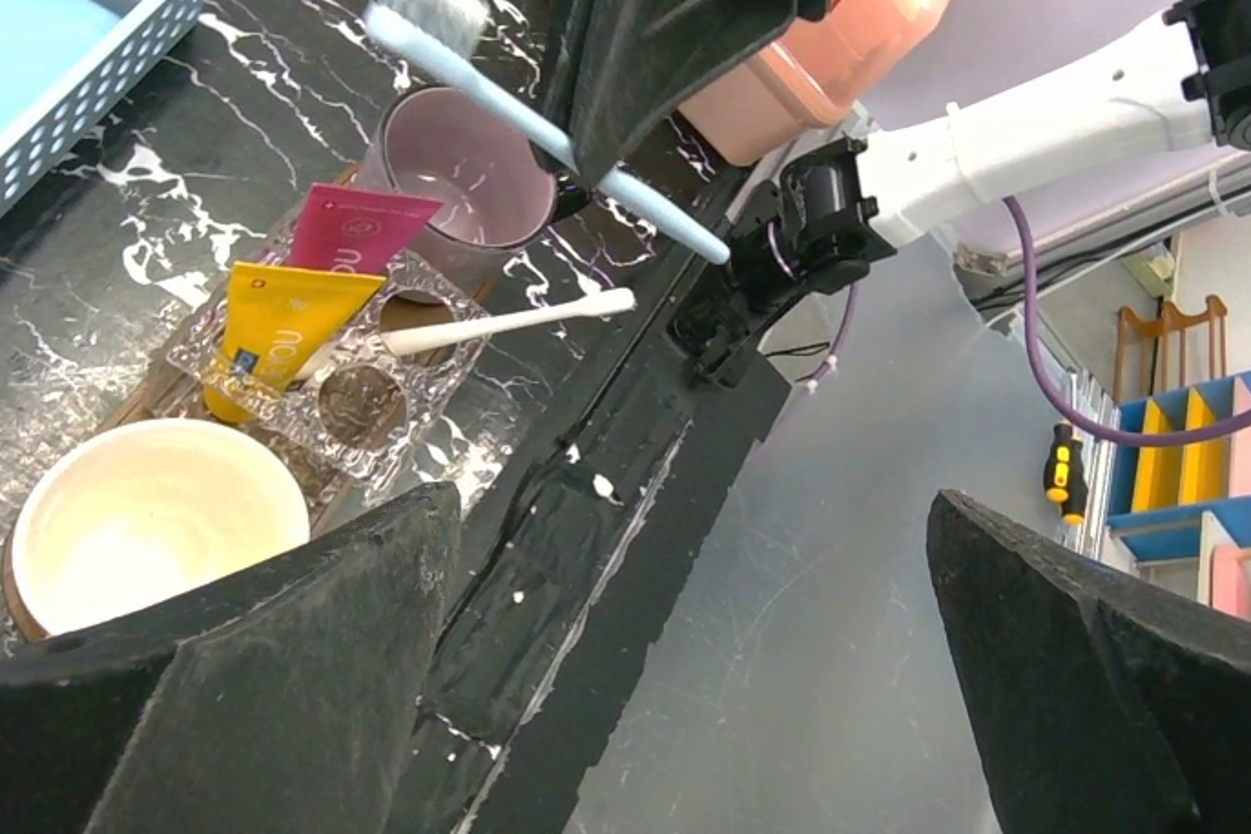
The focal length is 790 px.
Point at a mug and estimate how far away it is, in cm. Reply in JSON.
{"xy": [451, 154], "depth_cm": 42.1}
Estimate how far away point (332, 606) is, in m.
0.097
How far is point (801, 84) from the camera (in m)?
0.565
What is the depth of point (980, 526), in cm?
12.1
